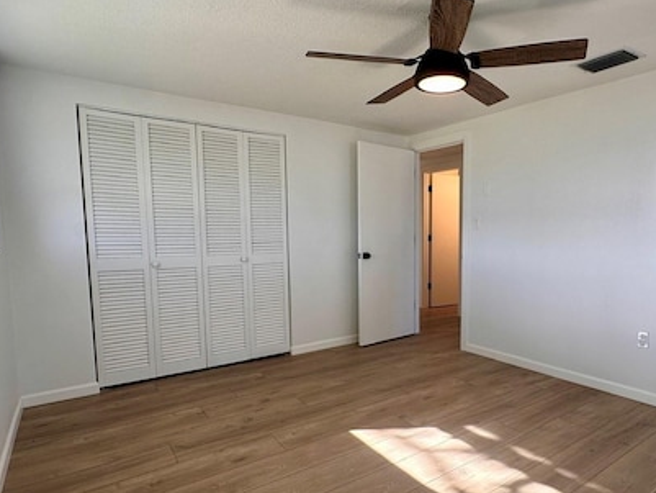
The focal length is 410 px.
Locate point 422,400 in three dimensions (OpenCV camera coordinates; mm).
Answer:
(706, 1125, 2871)

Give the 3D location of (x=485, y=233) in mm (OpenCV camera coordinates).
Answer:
(1548, -121, 3828)

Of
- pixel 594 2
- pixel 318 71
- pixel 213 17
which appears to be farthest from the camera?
pixel 318 71

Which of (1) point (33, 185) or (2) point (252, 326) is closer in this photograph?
(1) point (33, 185)

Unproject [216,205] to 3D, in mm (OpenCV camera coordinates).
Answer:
(-910, -336, 3870)

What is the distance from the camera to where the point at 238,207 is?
155 inches

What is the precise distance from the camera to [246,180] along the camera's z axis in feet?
13.0

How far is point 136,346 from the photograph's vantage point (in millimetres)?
3593

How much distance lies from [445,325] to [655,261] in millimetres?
2908

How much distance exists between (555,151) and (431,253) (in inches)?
130

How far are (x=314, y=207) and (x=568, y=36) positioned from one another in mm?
2685

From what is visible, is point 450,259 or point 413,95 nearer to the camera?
point 413,95

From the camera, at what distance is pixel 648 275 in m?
2.57

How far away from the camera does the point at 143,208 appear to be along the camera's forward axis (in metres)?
3.60

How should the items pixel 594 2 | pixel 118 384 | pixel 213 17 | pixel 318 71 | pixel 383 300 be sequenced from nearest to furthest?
pixel 594 2 < pixel 213 17 < pixel 318 71 < pixel 118 384 < pixel 383 300

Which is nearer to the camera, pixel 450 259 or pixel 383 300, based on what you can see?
pixel 383 300

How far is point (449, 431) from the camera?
238 cm

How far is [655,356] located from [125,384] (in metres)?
4.01

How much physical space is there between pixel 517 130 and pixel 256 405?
309cm

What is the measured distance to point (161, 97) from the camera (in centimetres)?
364

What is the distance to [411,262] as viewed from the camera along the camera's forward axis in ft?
15.4

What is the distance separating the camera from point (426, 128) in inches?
173

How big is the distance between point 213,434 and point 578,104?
348 centimetres
